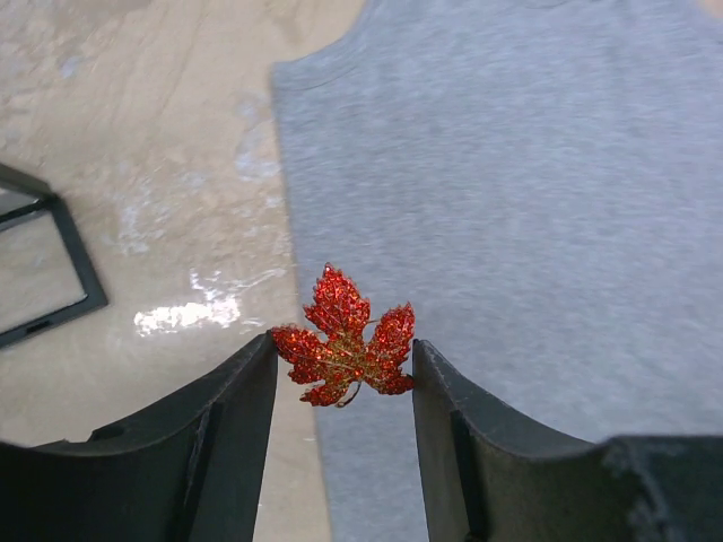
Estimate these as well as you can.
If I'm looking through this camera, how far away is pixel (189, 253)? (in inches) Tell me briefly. Measured from the camera, pixel (189, 253) is 10.1 in away.
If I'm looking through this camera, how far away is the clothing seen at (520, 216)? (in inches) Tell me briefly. Measured from the camera, the clothing seen at (520, 216) is 11.4 in away.
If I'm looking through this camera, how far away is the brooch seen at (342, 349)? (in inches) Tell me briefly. Measured from the camera, the brooch seen at (342, 349) is 5.3 in away.
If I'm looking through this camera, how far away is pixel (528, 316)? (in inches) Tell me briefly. Measured from the camera, pixel (528, 316) is 11.1 in away.
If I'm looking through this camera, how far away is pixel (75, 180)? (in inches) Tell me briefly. Measured from the camera, pixel (75, 180) is 10.0 in away.
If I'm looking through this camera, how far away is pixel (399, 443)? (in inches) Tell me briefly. Measured from the camera, pixel (399, 443) is 10.2 in away.
